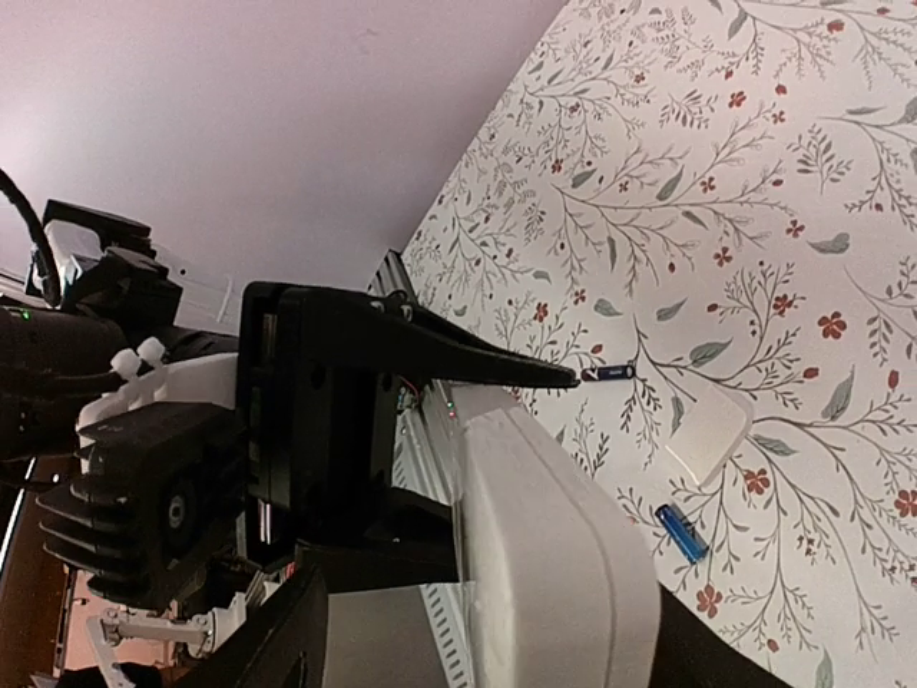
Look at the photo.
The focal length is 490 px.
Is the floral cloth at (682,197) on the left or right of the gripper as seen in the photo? right
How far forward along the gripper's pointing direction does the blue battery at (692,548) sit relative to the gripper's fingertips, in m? 0.108 m
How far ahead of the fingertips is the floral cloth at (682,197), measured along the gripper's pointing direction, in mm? 283 mm
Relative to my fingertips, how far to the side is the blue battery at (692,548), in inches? 5.2 in right
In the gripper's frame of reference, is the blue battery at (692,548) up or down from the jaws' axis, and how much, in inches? 4.8 in down
